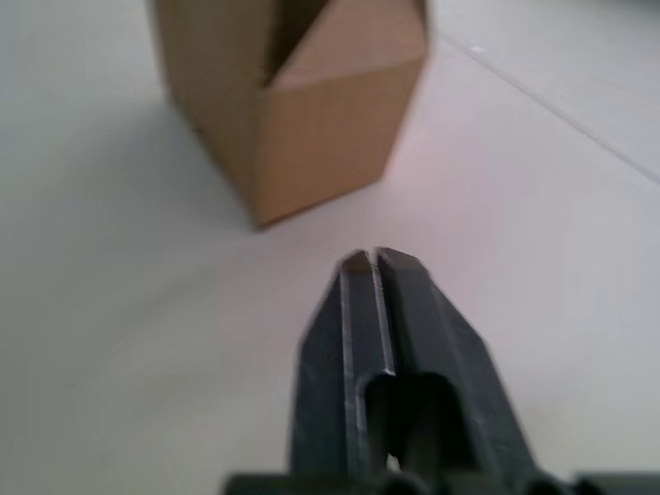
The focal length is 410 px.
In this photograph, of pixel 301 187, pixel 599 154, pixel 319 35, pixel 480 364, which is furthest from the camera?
pixel 599 154

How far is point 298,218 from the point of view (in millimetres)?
173

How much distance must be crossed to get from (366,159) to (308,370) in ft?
0.393

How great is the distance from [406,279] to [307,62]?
0.250 ft

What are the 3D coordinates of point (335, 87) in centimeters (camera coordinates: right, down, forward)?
(0.1, -5.1, 12.8)

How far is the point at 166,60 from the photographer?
182mm

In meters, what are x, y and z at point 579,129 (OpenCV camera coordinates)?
(0.144, -0.068, 0.231)

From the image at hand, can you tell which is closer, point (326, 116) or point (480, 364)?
point (480, 364)

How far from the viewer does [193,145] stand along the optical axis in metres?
0.189

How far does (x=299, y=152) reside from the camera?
14.3cm

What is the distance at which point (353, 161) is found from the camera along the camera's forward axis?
0.164m

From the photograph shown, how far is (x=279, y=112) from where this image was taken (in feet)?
0.406

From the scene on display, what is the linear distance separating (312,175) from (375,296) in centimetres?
9.3

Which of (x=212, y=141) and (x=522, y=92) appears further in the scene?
(x=522, y=92)

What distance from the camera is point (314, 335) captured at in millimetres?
68

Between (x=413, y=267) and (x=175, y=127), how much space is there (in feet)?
0.528

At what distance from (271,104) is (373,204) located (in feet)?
0.249

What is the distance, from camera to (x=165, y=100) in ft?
0.673

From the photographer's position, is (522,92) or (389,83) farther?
(522,92)

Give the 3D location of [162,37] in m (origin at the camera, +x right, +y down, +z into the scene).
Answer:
(-0.075, -0.092, 0.175)

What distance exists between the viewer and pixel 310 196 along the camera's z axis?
16.5 cm

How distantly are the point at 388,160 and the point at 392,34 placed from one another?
57 mm

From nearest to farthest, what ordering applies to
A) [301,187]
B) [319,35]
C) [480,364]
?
[480,364], [319,35], [301,187]
